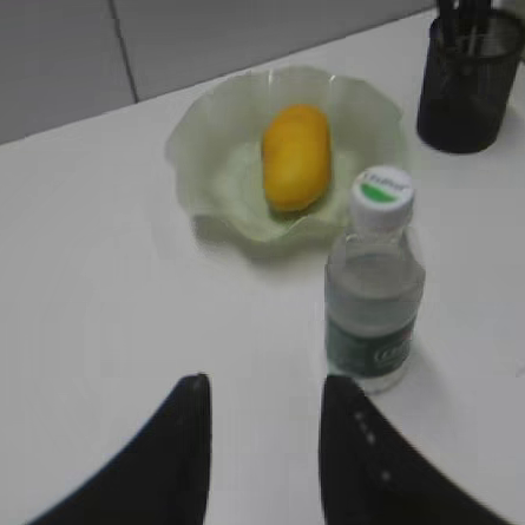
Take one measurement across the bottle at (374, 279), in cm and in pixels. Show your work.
Actual size ~ 5.5 cm
Edges: (326, 279), (424, 279)
Apparent size = 424 - 326 = 98 px
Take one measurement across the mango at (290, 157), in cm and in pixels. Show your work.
Actual size ~ 5.9 cm
Edges: (262, 159), (329, 156)
Apparent size = sqrt((329 - 262)**2 + (159 - 156)**2) = 67 px
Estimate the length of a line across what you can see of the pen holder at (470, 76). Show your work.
Actual size ~ 11.2 cm
Edges: (462, 153), (480, 26)
Apparent size = sqrt((480 - 462)**2 + (153 - 26)**2) = 128 px
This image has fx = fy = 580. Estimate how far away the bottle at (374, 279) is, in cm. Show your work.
Distance = focal length * actual size / apparent size = 580 * 5.5 / 98 = 32.6 cm
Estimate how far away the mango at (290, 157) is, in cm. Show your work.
Distance = focal length * actual size / apparent size = 580 * 5.9 / 67 = 51.1 cm
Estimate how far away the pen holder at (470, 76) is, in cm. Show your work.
Distance = focal length * actual size / apparent size = 580 * 11.2 / 128 = 50.8 cm
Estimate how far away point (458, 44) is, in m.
0.526
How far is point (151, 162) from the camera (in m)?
0.588
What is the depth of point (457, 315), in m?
0.438
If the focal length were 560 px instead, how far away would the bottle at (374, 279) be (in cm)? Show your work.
Distance = focal length * actual size / apparent size = 560 * 5.5 / 98 = 31.4 cm
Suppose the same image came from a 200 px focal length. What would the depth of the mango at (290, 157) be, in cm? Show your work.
Distance = focal length * actual size / apparent size = 200 * 5.9 / 67 = 17.6 cm
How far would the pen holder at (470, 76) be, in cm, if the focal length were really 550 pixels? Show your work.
Distance = focal length * actual size / apparent size = 550 * 11.2 / 128 = 48.1 cm
